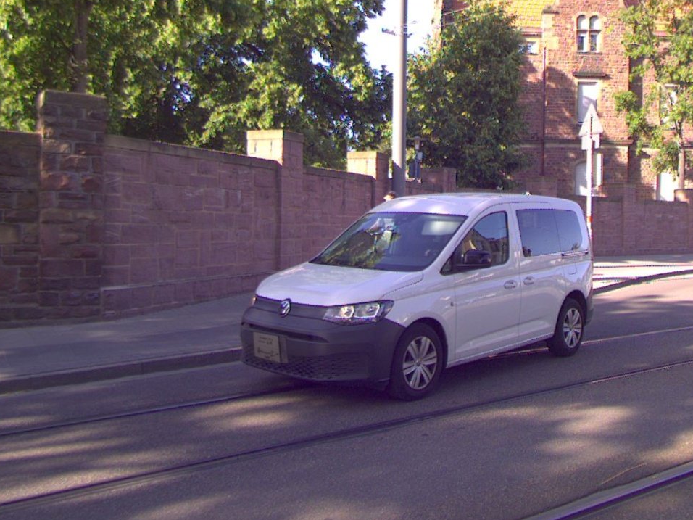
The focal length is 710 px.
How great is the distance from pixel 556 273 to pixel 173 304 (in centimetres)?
545

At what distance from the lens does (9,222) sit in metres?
8.98

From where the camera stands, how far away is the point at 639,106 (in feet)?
124

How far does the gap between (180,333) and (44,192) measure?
2.52 metres

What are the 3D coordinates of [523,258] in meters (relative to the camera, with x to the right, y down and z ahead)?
(1.85, -0.02, 7.33)

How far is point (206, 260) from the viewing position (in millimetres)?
11392

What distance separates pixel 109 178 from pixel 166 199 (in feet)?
3.53

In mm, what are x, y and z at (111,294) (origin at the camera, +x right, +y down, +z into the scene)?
(-2998, 407, 9500)

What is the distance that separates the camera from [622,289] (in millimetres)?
14596

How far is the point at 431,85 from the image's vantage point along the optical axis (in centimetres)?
2560

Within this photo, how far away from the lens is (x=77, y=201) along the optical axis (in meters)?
9.21

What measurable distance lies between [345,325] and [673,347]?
4.33m

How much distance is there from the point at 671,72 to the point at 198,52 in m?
25.2

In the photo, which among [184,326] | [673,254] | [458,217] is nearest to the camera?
[458,217]

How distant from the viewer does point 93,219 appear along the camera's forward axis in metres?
9.35

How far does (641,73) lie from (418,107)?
23439 millimetres

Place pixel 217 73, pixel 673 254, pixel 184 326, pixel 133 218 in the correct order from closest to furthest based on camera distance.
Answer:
pixel 184 326, pixel 133 218, pixel 673 254, pixel 217 73

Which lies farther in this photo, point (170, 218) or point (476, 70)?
point (476, 70)

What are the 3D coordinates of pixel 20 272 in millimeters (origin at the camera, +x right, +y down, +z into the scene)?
(-3938, 130, 9072)

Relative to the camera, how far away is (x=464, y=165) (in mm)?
24799

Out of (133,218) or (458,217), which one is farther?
(133,218)

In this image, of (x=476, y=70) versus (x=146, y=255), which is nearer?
(x=146, y=255)

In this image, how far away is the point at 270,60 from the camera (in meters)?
32.5
